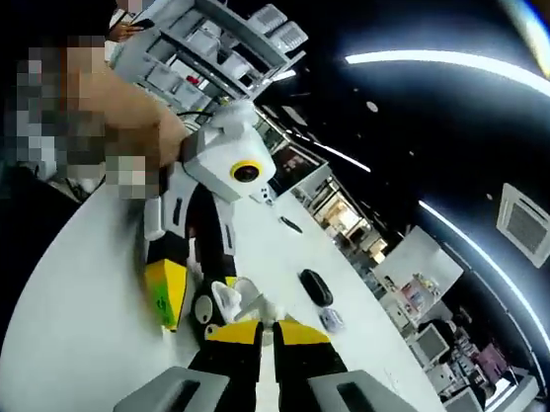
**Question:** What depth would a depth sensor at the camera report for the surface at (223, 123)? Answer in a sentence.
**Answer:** From where the picture was taken, the surface at (223, 123) is about 171mm away.

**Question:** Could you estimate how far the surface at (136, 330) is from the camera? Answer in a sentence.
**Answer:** Measured from the camera, the surface at (136, 330) is 98mm away.

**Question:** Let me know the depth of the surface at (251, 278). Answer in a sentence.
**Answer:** The surface at (251, 278) is at a depth of 270mm.

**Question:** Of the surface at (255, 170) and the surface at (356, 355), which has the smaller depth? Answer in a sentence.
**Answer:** Comparing how far the surface at (255, 170) and the surface at (356, 355) are from the camera, the nearer is the surface at (255, 170).

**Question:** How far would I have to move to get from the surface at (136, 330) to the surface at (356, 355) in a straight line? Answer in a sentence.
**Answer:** The vector from the surface at (136, 330) to the surface at (356, 355) has a length of 362mm.

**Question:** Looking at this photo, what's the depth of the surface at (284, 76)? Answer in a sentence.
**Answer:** Seen from the camera, the surface at (284, 76) lies at a depth of 4136mm.

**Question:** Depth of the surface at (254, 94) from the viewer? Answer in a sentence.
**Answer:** The camera's distance to the surface at (254, 94) comes out to 1920mm.

